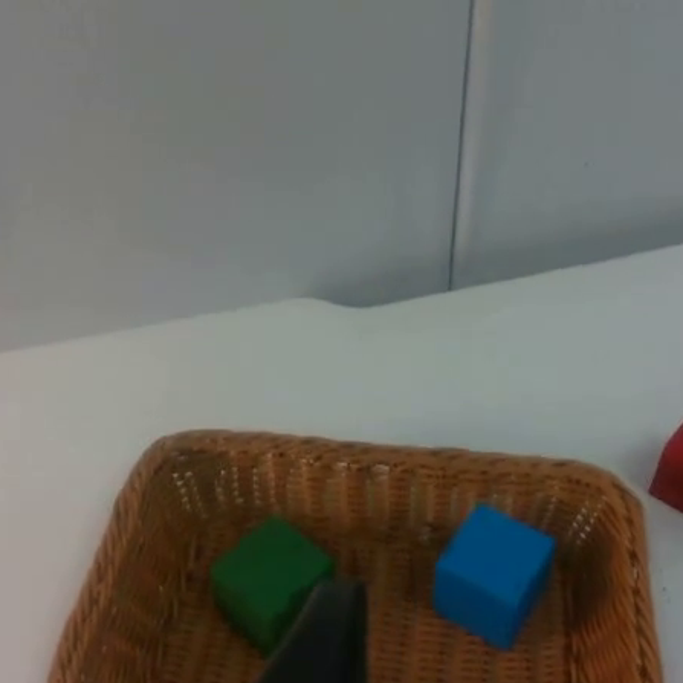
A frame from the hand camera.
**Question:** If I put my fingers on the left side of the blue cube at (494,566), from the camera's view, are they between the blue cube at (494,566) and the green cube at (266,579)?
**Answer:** yes

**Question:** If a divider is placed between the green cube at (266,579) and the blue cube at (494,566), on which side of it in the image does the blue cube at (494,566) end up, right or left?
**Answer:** right

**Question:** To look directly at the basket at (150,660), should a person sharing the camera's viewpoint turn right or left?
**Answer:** left

